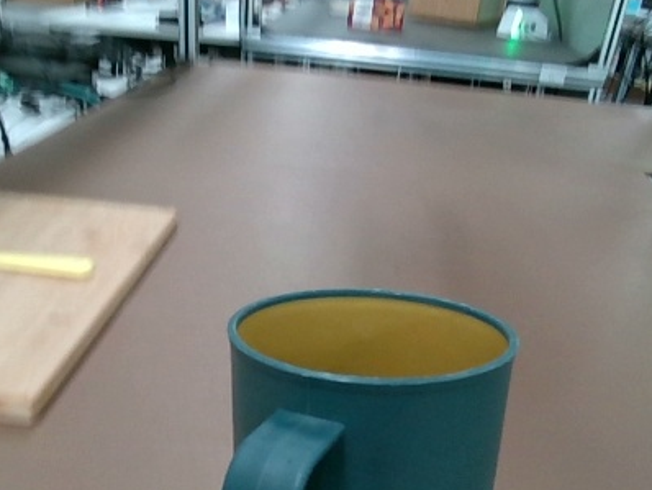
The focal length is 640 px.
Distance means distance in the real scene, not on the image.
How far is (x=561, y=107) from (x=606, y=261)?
878mm

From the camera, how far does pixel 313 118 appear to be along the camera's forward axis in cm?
118.4

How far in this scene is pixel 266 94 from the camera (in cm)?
134.3

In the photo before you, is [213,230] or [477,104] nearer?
[213,230]

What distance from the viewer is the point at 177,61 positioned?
5.195ft

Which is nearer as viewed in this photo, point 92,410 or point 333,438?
point 333,438

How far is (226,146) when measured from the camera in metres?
0.976

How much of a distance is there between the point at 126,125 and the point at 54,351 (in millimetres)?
679

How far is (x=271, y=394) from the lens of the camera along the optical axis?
6.06 inches

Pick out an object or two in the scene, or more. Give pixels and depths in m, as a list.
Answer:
- cup (398, 418): 0.147 m

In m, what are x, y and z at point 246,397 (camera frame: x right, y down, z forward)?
(-0.021, 0.040, 0.162)

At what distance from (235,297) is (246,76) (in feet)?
3.452

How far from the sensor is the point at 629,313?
1.957 ft

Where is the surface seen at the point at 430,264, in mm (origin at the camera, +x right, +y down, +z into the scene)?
(106, 21, 657)

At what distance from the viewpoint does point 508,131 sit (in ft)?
3.993

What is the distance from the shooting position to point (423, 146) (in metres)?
1.069

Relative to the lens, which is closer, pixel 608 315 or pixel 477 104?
pixel 608 315

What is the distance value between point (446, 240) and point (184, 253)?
290mm
